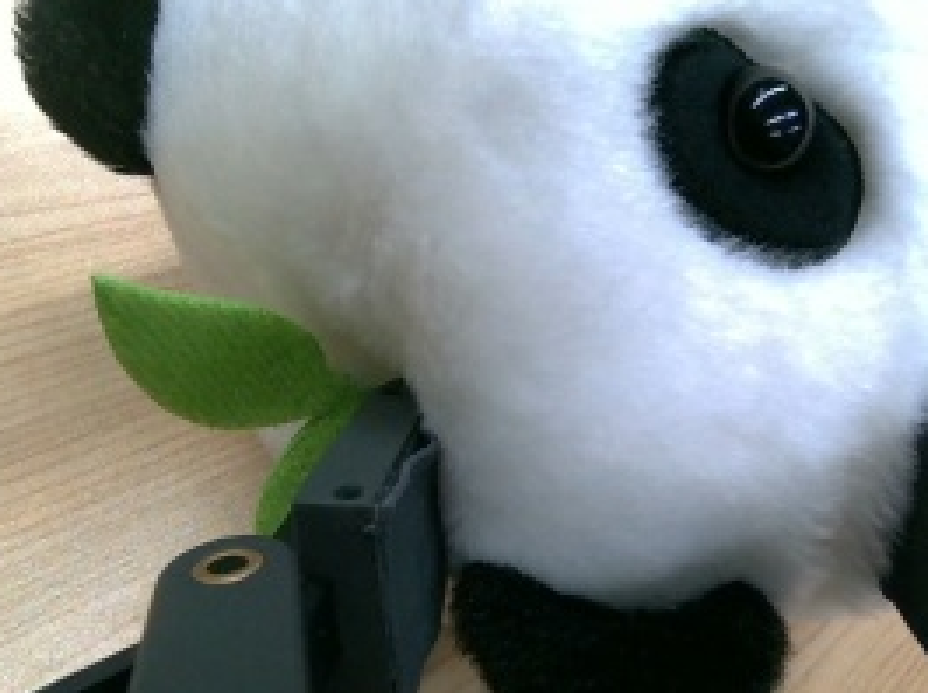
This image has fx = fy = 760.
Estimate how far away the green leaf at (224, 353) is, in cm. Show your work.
True span: about 1.6 cm
Opposite edges: (210, 426), (234, 302)
Span in the image = sqrt((234 - 210)^2 + (426 - 302)^2) = 126 px
Distance = focal length * true span / span in the image = 760 * 1.6 / 126 = 9.7 cm
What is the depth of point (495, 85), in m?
0.077
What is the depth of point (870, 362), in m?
0.088
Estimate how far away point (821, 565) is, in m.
0.085
